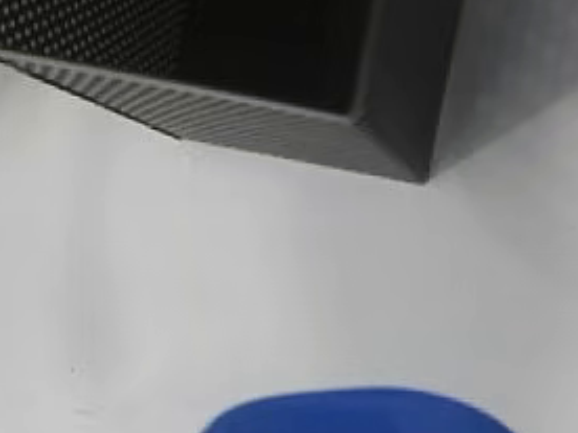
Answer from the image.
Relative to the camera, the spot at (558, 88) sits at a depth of 10 inches.
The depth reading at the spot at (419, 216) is 10 inches.
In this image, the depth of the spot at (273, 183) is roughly 11 inches.
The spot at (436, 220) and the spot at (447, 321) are 1 inch apart.
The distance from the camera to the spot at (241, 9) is 11 inches.
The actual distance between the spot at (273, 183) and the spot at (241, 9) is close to 2 inches.
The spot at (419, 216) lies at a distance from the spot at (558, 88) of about 2 inches.
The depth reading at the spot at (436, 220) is 10 inches.
